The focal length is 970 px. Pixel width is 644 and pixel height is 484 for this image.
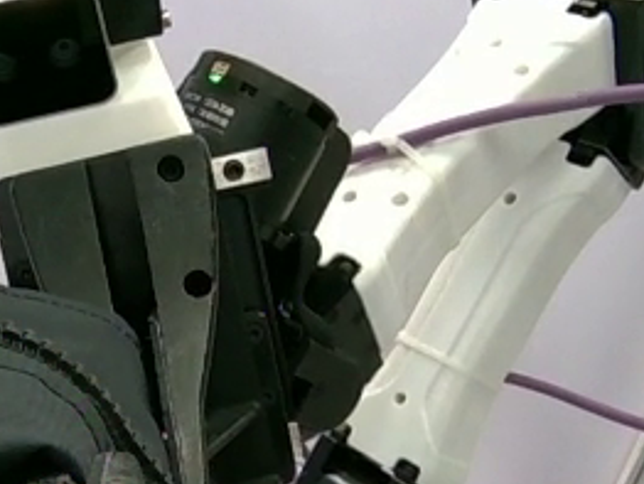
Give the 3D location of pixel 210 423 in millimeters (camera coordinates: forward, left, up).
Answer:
(244, 28, -46)

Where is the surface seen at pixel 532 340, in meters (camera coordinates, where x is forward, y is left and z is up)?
(0.859, -0.173, -0.085)

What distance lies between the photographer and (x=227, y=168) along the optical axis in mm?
283

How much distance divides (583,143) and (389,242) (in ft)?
0.473

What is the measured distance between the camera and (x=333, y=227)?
43.5 cm

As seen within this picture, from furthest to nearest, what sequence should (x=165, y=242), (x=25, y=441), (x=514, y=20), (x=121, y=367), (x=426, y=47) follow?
(x=426, y=47) > (x=514, y=20) > (x=165, y=242) > (x=121, y=367) > (x=25, y=441)

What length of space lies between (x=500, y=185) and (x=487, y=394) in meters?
0.125

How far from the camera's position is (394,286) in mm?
436

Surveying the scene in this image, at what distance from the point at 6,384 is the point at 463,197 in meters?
0.347

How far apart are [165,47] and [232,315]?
22.69 inches

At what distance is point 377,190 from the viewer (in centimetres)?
44.4

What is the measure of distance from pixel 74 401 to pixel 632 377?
78.3 centimetres

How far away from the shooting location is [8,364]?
139 mm

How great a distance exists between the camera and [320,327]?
1.284ft

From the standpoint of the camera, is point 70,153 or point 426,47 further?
point 426,47

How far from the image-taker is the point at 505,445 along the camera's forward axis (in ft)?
2.858

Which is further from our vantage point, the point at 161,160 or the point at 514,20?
the point at 514,20

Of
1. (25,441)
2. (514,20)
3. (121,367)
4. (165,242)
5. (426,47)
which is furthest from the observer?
(426,47)

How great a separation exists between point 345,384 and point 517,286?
0.159 meters

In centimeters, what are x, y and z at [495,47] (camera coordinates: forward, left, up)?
(48.2, -7.7, 8.7)

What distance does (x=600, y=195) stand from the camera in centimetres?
52.9

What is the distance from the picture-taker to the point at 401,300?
44.3 centimetres

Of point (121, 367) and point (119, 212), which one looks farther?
point (119, 212)
